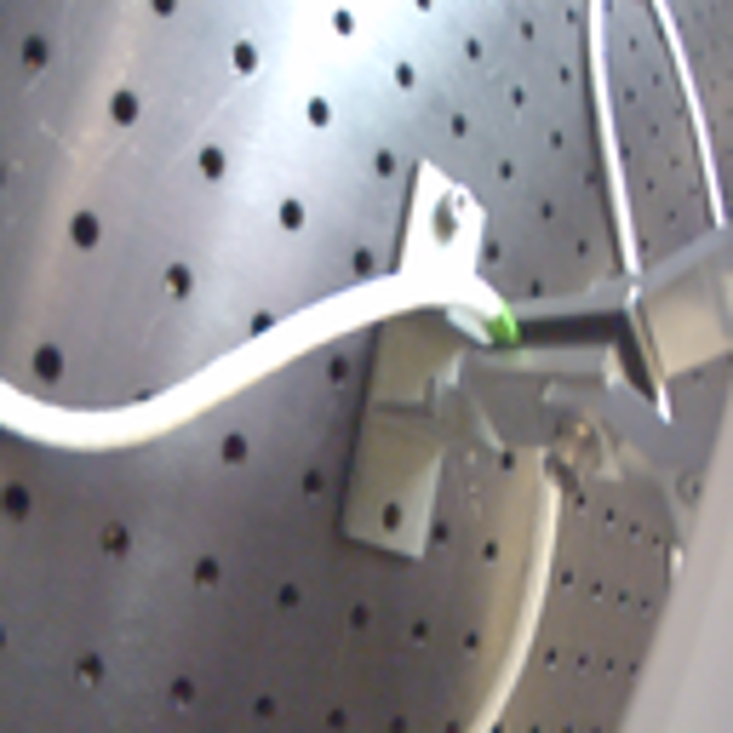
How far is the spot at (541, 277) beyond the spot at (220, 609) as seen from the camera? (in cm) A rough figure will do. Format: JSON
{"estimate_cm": 7}
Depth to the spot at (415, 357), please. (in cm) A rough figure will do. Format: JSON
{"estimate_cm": 18}
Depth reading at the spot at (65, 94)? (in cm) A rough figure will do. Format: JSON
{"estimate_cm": 12}
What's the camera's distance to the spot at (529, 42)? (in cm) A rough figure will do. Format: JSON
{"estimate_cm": 22}
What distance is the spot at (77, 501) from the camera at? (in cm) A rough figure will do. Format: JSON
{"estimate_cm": 13}
